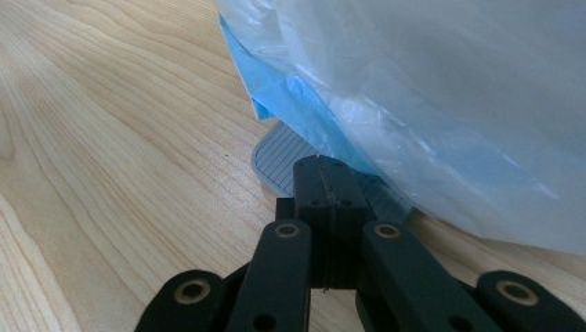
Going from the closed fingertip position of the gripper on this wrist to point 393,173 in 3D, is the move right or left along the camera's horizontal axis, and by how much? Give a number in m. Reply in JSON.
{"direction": "right", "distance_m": 0.021}

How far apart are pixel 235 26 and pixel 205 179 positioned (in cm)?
6.9

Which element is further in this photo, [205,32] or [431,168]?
[205,32]

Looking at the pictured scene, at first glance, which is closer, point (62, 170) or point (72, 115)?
point (62, 170)

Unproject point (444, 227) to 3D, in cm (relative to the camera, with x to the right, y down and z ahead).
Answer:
(5.8, 2.4, 11.5)

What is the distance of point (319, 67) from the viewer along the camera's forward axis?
9.2 centimetres

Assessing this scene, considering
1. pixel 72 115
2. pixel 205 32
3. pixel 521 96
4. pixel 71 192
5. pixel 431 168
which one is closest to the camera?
pixel 521 96

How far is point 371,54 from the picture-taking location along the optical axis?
7.7cm

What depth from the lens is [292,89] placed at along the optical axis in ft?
0.363

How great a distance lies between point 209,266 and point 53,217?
0.279 feet

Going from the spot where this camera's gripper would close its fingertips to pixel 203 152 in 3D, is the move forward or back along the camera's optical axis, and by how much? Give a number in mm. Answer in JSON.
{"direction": "forward", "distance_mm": 41}

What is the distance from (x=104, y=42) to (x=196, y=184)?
17.7 centimetres

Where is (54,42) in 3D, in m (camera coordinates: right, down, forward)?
(-0.197, -0.102, 0.247)

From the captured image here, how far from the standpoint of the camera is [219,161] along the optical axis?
149 mm

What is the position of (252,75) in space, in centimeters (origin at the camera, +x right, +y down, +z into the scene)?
(-1.5, -3.4, 11.2)

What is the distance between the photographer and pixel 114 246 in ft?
0.421

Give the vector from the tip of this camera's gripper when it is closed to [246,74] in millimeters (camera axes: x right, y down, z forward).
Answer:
(-26, -41, 0)

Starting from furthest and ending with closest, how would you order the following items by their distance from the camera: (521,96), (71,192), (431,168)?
1. (71,192)
2. (431,168)
3. (521,96)

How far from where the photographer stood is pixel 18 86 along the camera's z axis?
0.699 ft

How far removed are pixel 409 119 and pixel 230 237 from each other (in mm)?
83

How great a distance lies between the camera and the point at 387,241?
0.219 feet

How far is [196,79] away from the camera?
7.52 inches

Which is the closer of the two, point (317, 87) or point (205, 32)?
point (317, 87)

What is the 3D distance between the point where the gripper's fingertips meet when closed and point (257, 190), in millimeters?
34

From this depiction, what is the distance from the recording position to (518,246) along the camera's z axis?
10.7 centimetres

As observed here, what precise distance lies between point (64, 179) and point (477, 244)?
19.3 centimetres

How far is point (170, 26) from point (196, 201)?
0.170 m
